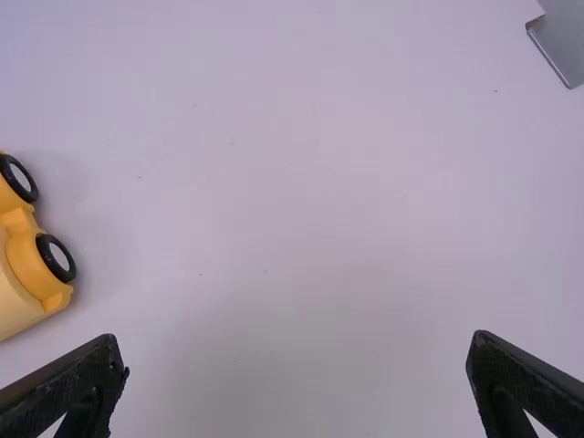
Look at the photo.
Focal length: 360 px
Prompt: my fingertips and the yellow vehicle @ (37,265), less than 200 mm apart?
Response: Yep.

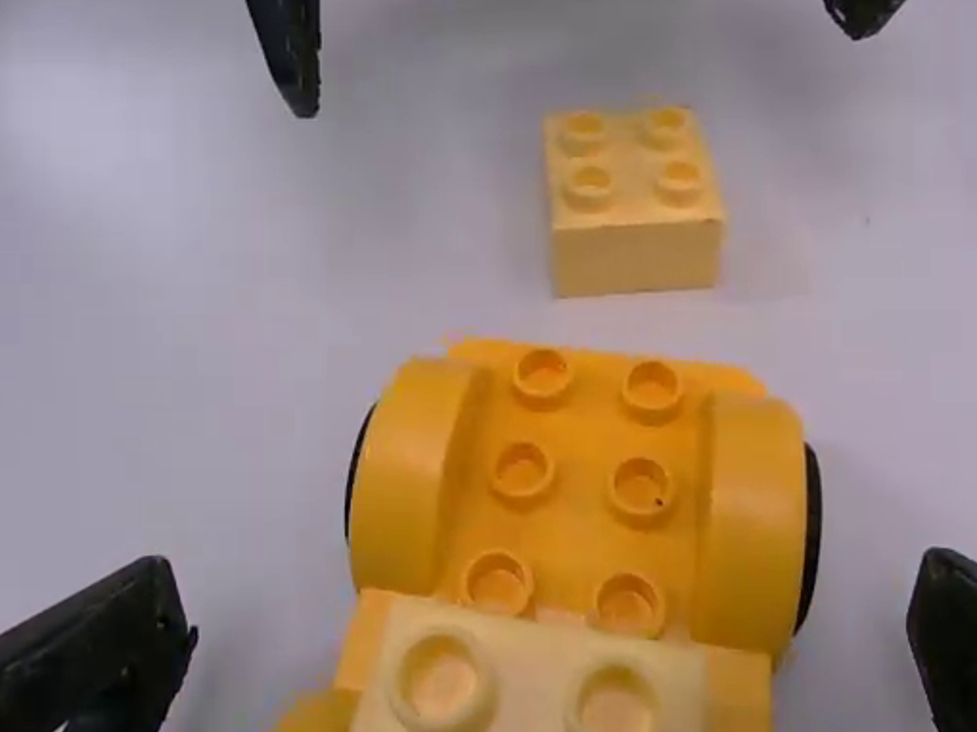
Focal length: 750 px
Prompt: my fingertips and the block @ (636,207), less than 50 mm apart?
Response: Nope.

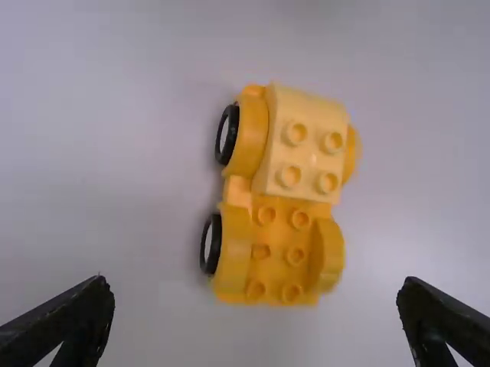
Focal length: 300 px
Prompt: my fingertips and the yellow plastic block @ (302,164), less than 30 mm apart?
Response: Nope.

